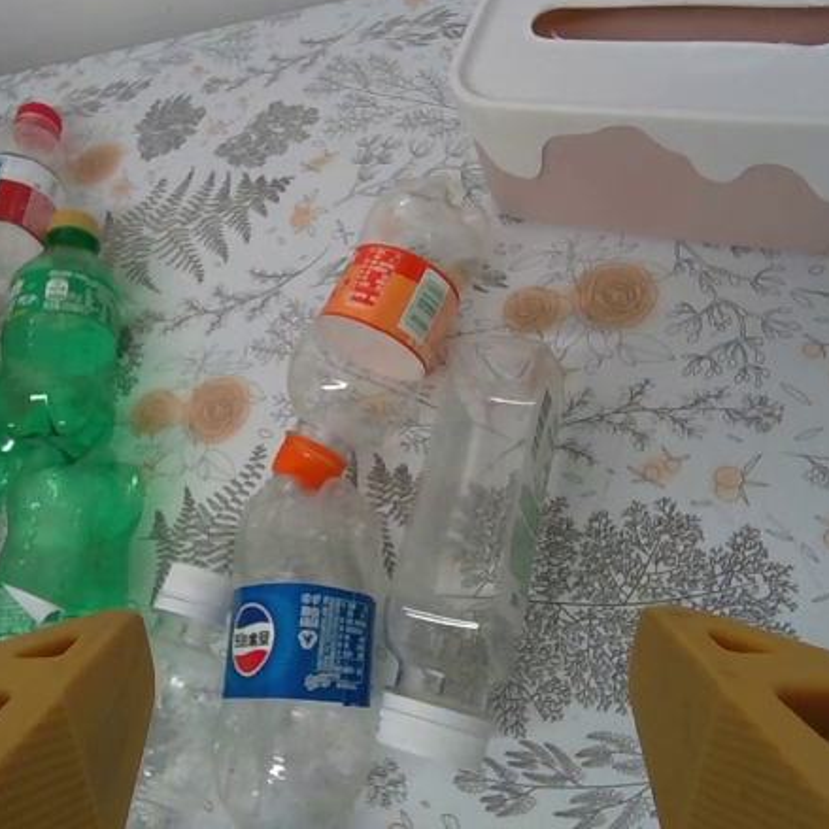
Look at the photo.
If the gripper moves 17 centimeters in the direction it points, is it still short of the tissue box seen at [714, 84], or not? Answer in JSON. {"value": true}
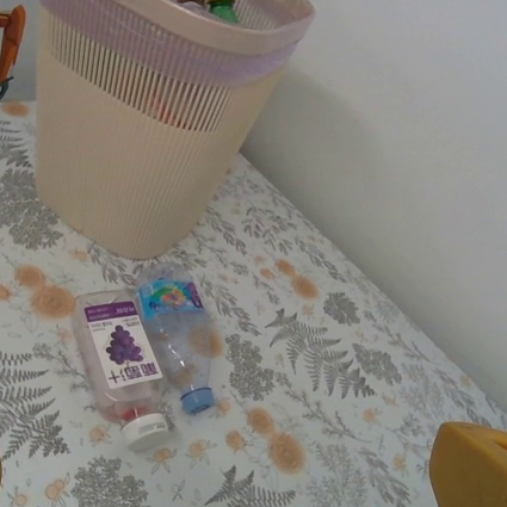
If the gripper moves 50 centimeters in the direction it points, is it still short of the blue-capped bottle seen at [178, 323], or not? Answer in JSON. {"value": false}
